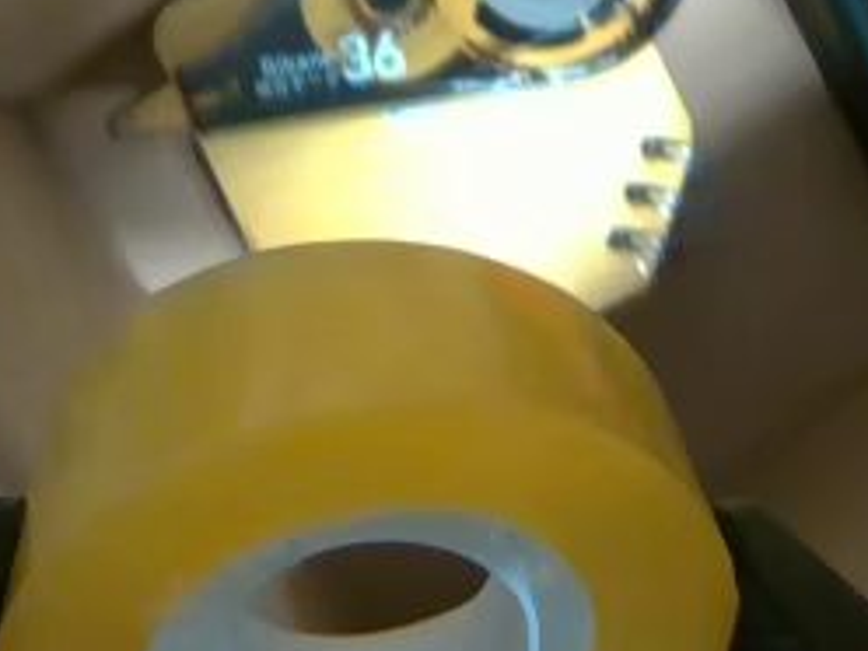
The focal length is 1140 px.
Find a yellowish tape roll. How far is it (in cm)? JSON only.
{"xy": [362, 404], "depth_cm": 7.0}
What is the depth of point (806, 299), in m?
0.209
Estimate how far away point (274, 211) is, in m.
0.195
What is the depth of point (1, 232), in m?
0.156
